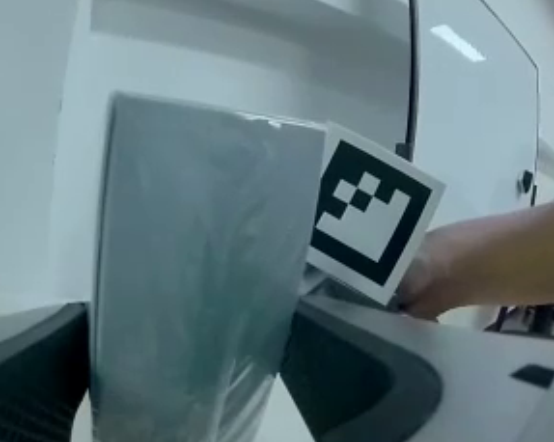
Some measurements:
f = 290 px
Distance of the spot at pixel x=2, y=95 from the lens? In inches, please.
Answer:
Maybe 12.1 in.
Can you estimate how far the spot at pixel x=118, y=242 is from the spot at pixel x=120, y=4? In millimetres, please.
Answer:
The distance is about 744 mm.
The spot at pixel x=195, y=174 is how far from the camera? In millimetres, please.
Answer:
Estimated at 60 mm.
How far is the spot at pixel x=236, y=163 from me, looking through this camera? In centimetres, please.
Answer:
Looks like 6.4 cm.
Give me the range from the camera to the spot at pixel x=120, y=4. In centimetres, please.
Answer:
I'd estimate 49.3 cm.
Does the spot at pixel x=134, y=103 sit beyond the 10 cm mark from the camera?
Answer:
No.
